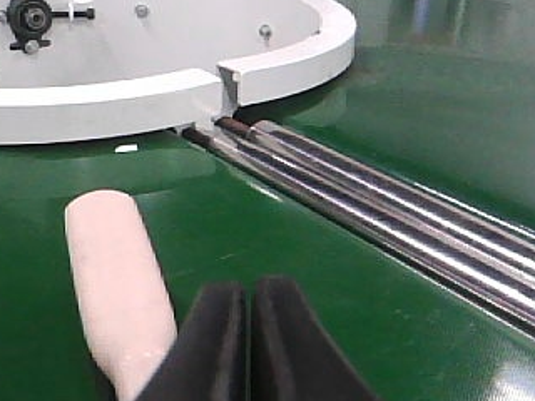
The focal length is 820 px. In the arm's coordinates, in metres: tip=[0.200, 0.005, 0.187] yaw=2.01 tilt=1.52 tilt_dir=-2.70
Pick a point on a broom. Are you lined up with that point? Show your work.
Broom: pixel (117, 286)
Where the gripper would land if lowered straight down: below the picture
Gap right in the picture ≈ -0.046 m
Gap up in the picture ≈ 0.201 m
Picture right, in the arm's axes = (cos(yaw), sin(yaw)) = (cos(2.01), sin(2.01)) = (-0.425, 0.905)
Picture up, in the arm's axes = (-sin(yaw), cos(yaw)) = (-0.905, -0.425)
Move = gap right × picture right + gap up × picture up = -0.046 × (-0.425, 0.905) + 0.201 × (-0.905, -0.425) = (-0.162, -0.127) m
Goal = tip + move = (0.200, 0.005) + (-0.162, -0.127) = (0.038, -0.122) m
Length of the move = √((-0.162)² + (-0.127)²) = 0.206 m
Lined up (within 0.02 m)? 0.206 ≥ 0.02, so no
